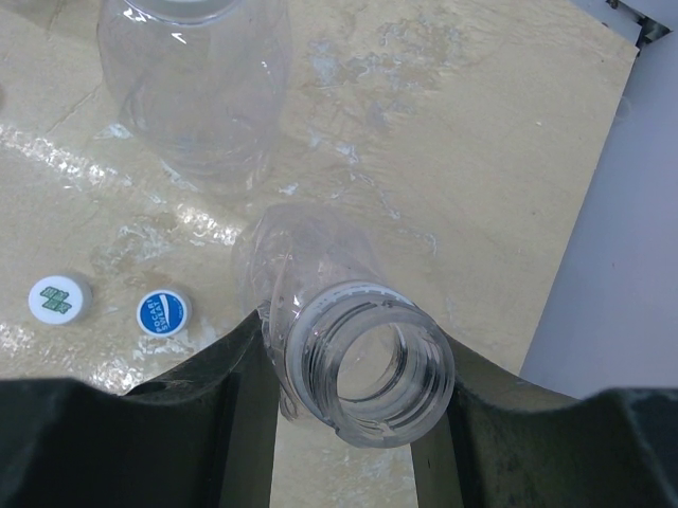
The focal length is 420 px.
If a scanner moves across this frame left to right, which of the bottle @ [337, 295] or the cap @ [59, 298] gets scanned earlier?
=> The cap
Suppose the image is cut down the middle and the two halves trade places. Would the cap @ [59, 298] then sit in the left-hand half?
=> No
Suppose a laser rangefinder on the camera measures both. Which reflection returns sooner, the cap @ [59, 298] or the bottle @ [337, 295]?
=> The bottle
